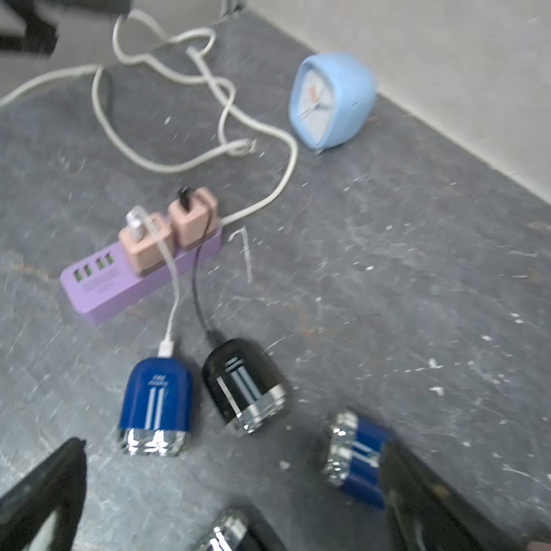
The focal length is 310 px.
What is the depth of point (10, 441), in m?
0.247
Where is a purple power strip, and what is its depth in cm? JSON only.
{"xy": [103, 283], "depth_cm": 28.2}
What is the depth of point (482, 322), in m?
0.342
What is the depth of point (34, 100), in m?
0.426
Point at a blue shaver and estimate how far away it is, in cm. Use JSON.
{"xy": [158, 402], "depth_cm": 24.0}
